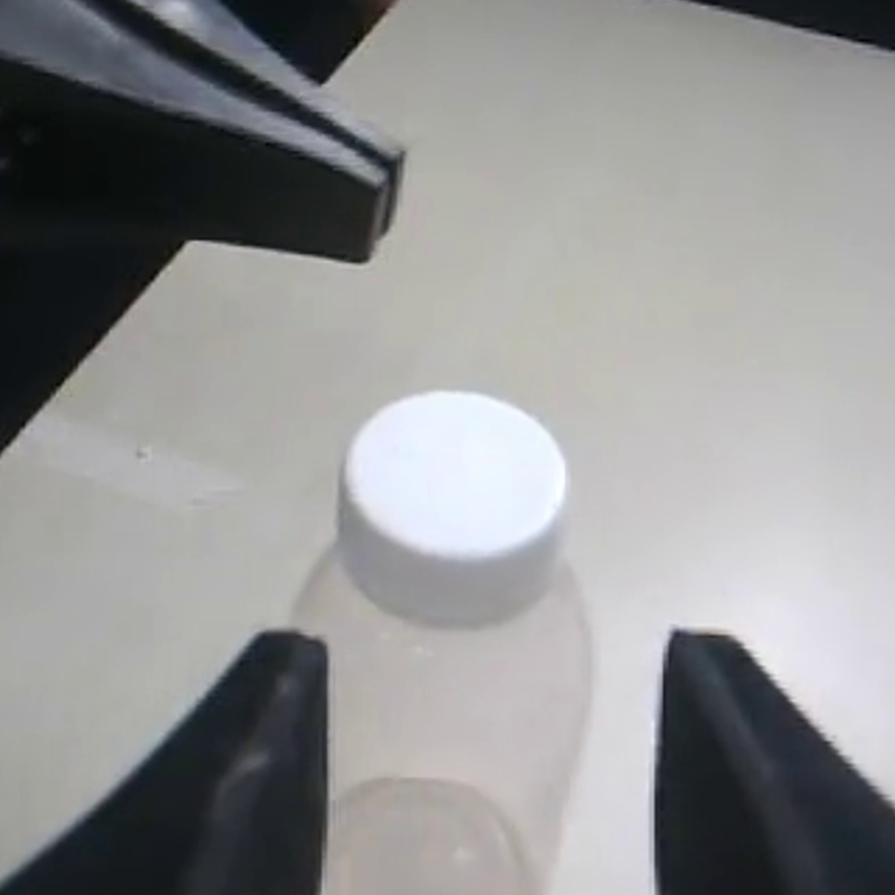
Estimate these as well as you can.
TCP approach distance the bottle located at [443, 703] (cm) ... 10.2
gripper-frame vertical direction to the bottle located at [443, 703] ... down
